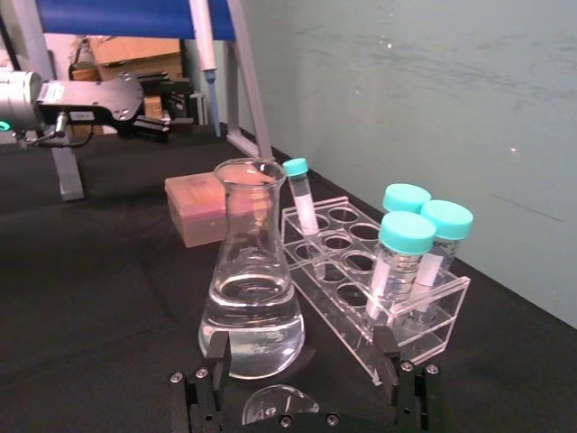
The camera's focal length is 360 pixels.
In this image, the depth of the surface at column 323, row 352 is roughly 284 mm.
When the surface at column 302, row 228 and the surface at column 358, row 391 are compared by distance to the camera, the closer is the surface at column 358, row 391.
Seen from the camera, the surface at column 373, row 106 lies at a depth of 816 mm.
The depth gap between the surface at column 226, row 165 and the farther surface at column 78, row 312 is 86 mm.
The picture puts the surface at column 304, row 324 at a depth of 310 mm.
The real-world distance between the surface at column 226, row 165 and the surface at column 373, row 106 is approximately 676 mm.
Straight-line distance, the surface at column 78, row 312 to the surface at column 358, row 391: 244 mm.
